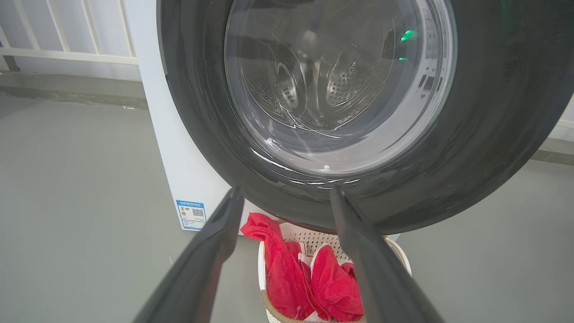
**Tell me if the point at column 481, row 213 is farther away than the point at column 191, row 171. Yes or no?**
Yes

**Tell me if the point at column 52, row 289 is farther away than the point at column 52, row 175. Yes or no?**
No

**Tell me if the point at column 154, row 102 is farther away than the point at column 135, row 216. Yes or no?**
No

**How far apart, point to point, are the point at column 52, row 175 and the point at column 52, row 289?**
~0.428 meters

